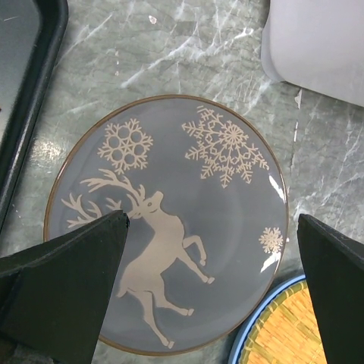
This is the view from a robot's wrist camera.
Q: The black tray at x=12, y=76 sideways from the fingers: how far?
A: left: 140 mm
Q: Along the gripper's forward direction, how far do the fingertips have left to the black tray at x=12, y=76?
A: 101 mm
